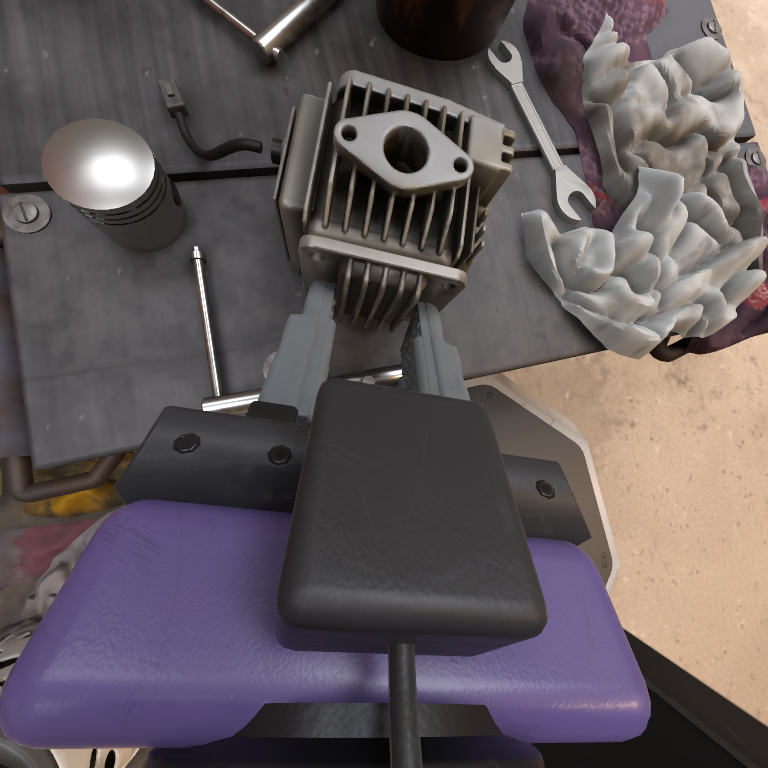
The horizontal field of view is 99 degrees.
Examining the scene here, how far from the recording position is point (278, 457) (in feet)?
0.219

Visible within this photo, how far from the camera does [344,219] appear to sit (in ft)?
0.469

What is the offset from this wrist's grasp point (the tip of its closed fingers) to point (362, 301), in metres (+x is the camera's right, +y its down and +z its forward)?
(-0.003, -0.004, -0.015)

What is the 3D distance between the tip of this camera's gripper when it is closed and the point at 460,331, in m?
0.097

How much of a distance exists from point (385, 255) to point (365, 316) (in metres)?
0.050

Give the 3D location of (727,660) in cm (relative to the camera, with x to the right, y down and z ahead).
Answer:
(77.2, 62.1, 74.0)

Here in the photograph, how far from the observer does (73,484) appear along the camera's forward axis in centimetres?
21.7

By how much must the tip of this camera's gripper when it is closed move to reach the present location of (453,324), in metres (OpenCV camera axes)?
(0.055, -0.011, 0.076)

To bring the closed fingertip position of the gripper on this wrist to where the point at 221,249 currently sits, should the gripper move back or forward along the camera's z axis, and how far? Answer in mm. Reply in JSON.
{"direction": "forward", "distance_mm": 54}

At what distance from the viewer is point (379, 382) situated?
0.204 m

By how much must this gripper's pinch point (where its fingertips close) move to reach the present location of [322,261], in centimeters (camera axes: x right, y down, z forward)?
(-1.8, -1.7, -2.4)

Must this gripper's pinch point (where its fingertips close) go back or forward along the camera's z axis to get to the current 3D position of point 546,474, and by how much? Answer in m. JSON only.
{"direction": "back", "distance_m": 0.074}

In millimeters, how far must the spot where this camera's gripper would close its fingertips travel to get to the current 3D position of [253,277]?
102

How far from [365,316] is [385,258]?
4.9 centimetres

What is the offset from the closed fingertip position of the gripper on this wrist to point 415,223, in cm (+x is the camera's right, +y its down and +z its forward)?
(2.1, -4.3, -0.2)

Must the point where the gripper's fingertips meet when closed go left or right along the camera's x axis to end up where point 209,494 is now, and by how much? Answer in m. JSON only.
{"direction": "left", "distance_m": 0.025}

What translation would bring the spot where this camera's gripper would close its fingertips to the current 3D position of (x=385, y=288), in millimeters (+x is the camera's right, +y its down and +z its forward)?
(7, -6, -28)

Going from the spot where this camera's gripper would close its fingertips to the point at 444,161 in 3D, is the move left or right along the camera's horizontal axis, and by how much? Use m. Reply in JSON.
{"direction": "right", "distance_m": 0.032}

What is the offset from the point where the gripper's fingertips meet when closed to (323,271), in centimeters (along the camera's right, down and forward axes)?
(-1.9, -1.6, -1.6)

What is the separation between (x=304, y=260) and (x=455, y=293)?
64 millimetres
